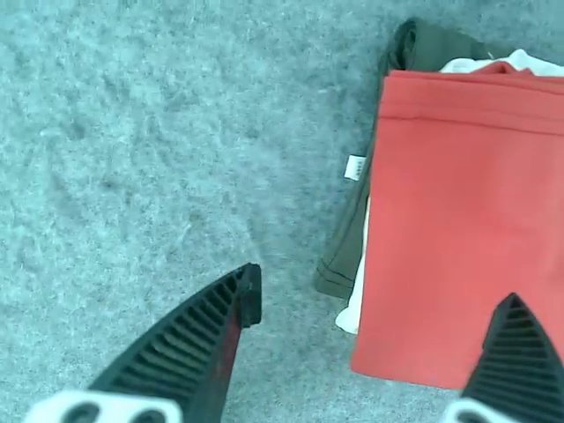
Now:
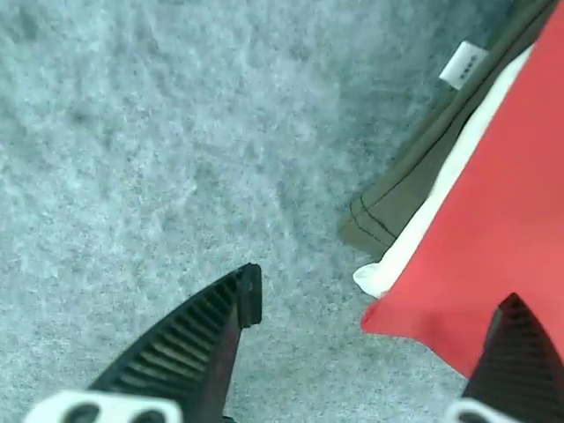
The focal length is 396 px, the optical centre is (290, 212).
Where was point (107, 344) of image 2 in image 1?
hidden
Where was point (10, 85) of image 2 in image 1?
[62, 168]
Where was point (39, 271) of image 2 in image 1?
[71, 304]
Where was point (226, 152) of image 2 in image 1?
[210, 202]
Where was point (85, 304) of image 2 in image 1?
[105, 329]
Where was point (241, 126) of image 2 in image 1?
[219, 183]
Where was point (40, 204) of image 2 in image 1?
[76, 249]
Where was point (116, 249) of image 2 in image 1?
[131, 280]
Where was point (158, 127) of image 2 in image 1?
[162, 187]
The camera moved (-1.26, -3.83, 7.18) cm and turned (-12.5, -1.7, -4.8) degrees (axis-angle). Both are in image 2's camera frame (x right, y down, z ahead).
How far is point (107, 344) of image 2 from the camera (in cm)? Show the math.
Same point in image 1: hidden, so can't triangulate
Depth by eye ~ 21.3 cm
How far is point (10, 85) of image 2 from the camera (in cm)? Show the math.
Same point in image 1: (62, 168)
Lens distortion: small
With the camera's turn undone = (62, 168) rotated by (12.5, 1.7, 4.8) degrees = (74, 59)
Parallax in x = 74 - 10 = 64 px
Pixels from centre = 74 - 290 = -216 px
Depth = (focal length * move right - pixels from centre * move ahead) / parallax = (396 * (-1.26) - (-216) * 7.18) / 64 = (-498.96 - (-1550.88)) / 64 = 1051.92 / 64 = 16.4 cm
